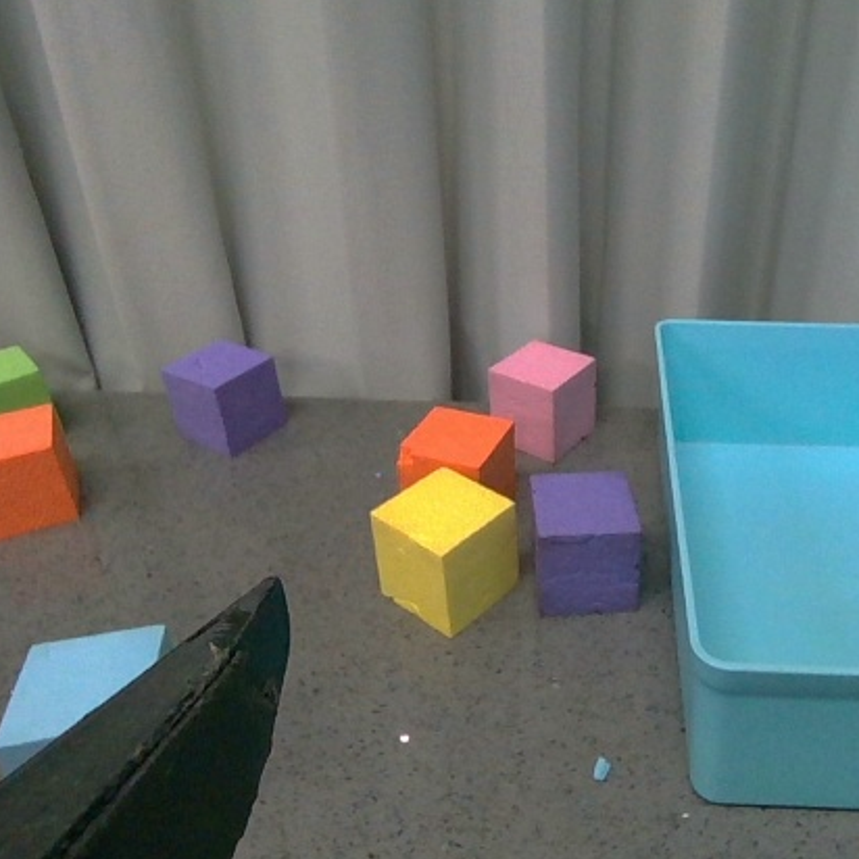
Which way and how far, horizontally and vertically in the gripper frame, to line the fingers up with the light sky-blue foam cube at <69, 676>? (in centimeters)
22.4 cm left; 22.0 cm down.

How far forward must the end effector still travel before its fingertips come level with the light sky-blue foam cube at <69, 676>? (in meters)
0.187 m.

